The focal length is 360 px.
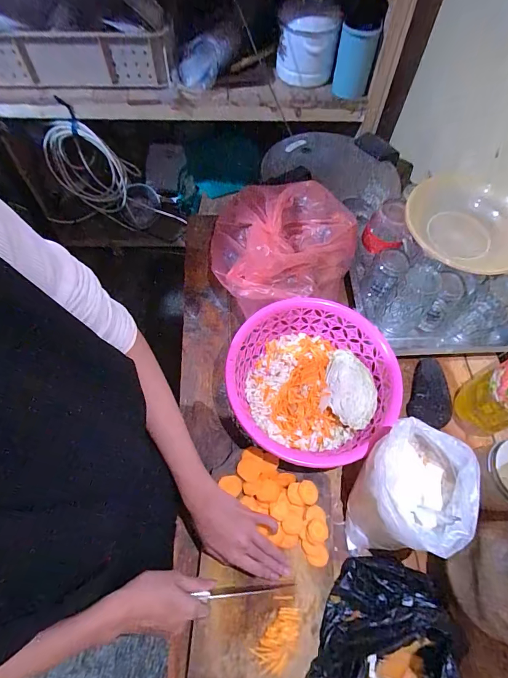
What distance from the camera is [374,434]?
517mm

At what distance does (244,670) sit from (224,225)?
2.298ft

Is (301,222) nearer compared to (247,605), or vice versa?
(247,605)

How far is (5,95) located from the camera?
119.2 centimetres

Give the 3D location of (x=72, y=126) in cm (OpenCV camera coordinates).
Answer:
(-60.7, -70.9, 120.0)

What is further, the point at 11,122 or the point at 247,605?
the point at 11,122

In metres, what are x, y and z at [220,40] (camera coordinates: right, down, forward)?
(-0.112, -0.997, 1.202)

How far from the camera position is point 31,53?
109.8 centimetres

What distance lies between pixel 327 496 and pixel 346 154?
979mm

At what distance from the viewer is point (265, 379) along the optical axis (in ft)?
2.010

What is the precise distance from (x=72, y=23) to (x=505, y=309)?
135.5 centimetres

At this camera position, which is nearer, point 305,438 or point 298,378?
point 305,438

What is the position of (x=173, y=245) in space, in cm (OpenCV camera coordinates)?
(-35.6, -41.4, 159.6)

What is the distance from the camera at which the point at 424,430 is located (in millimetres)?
441

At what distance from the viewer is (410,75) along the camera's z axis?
125.0 centimetres

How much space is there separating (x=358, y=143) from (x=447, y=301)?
678 millimetres

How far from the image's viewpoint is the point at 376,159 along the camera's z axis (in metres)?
1.059

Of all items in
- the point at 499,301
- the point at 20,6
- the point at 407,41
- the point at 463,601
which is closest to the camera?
the point at 463,601

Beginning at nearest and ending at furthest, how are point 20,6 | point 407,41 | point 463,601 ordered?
point 463,601 → point 20,6 → point 407,41

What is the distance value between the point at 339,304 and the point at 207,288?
0.262 m

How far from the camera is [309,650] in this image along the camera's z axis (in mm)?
444

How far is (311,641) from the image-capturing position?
448mm

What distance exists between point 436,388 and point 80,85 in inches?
52.42
